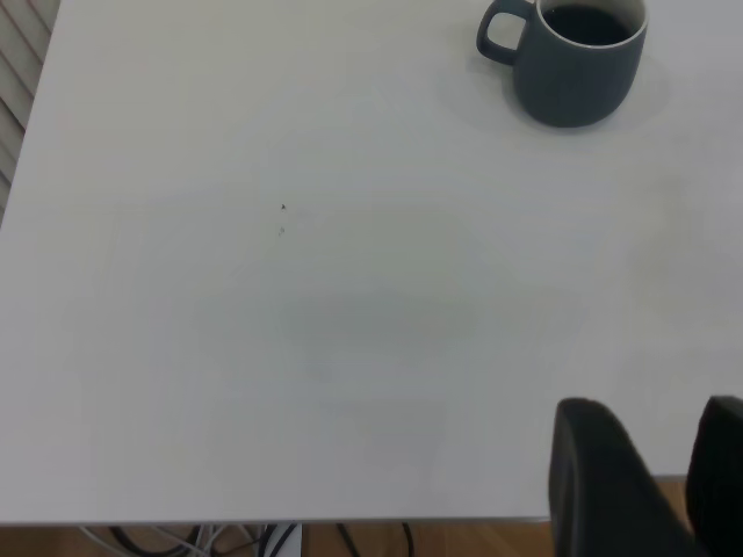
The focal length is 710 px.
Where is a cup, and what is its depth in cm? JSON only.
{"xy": [574, 60], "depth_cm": 51.6}
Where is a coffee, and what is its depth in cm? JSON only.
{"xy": [582, 23], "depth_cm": 56.5}
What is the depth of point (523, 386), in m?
0.48
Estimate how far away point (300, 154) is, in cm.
57.3
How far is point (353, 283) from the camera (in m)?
0.52
